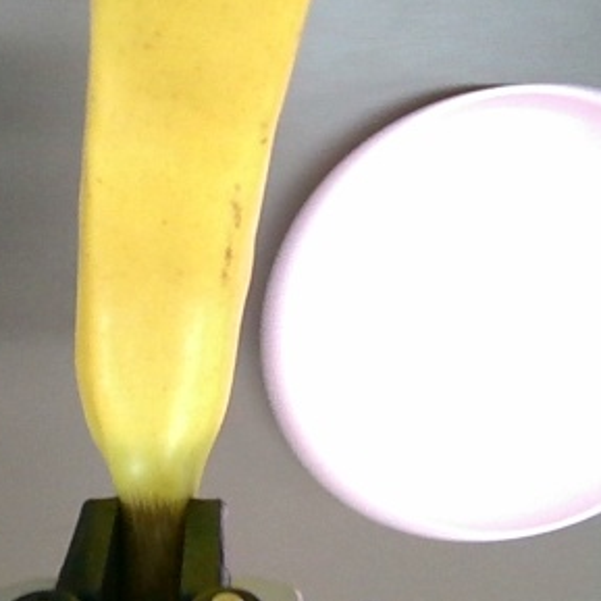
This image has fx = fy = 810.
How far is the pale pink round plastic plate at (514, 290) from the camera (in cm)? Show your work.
True size ≈ 19.5 cm
Edges: (508, 88), (508, 537)
Apparent size = 537 - 88 = 449 px
Distance from the camera = focal length · true size / apparent size = 810 · 19.5 / 449 = 35.2 cm
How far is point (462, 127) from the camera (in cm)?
31.8
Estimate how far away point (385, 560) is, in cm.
38.1
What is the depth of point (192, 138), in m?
0.147
